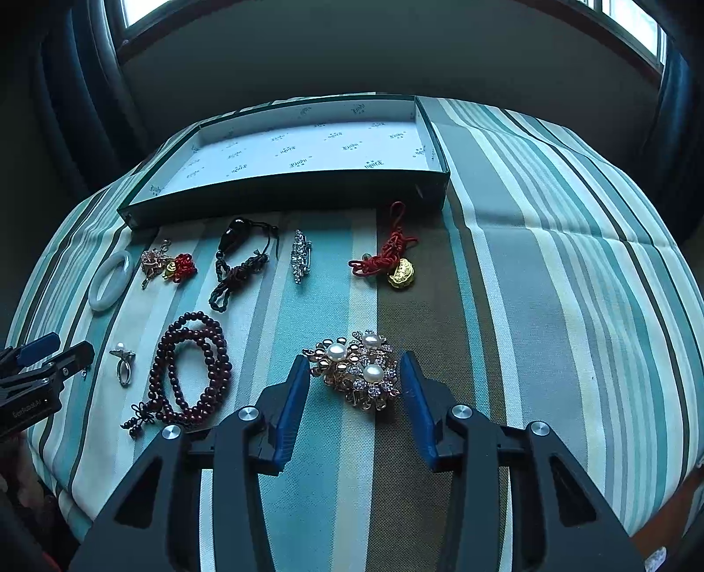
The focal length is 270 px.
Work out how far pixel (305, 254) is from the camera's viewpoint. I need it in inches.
6.5 inches.

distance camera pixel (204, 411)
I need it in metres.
0.116 metres.

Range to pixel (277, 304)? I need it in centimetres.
15.9 centimetres.

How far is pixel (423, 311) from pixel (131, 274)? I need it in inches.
9.9 inches.

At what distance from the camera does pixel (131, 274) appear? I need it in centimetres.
18.8 centimetres.

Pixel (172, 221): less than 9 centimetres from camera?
No.

